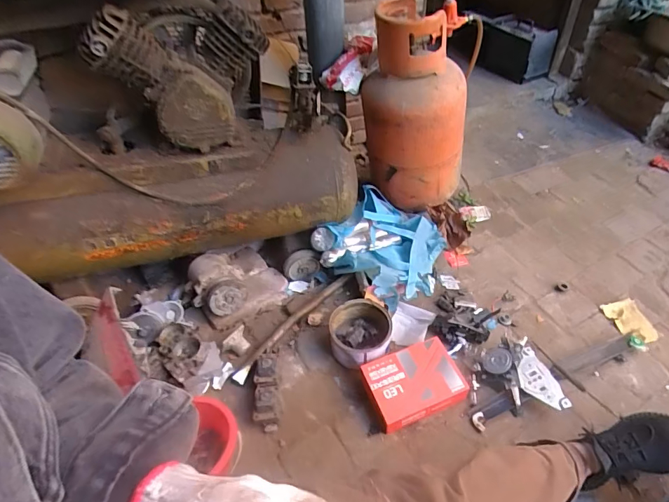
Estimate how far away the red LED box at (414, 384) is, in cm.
98.1
